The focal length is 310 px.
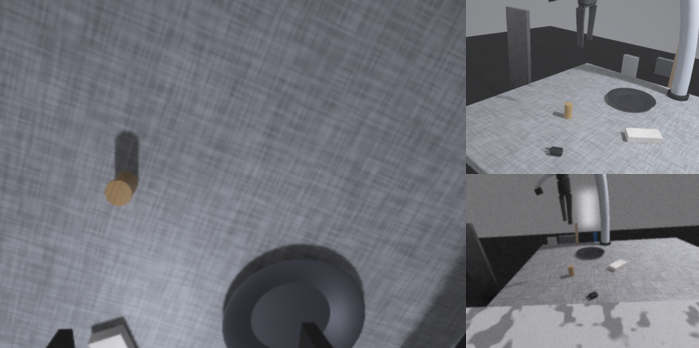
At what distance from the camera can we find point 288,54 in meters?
0.37

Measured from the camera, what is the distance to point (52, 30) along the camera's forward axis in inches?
12.69

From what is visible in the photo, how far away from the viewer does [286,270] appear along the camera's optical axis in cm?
40.0

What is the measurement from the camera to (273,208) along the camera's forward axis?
0.40 meters

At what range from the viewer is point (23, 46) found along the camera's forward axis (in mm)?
320

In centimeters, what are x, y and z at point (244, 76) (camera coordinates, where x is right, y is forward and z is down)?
(1.0, 36.2, -10.3)

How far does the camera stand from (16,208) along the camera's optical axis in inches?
13.54

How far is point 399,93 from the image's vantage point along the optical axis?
1.294 ft

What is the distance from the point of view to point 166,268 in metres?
0.39

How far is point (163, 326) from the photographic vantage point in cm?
40.2
